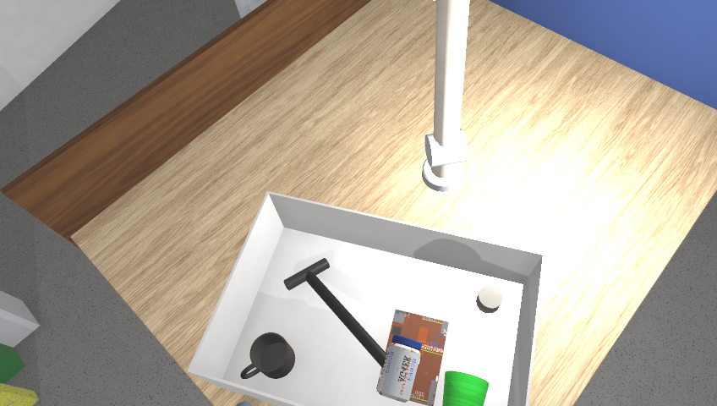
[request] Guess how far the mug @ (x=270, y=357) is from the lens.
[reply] about 1.040 m
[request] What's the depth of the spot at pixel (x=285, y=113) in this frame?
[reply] about 1.392 m
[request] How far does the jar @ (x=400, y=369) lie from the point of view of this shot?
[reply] about 0.867 m
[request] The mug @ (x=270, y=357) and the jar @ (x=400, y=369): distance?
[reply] about 0.322 m
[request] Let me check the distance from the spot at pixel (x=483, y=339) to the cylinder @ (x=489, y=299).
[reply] about 0.088 m
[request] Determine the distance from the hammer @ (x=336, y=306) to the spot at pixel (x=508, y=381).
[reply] about 0.389 m
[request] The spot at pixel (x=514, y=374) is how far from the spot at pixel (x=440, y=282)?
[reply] about 0.248 m
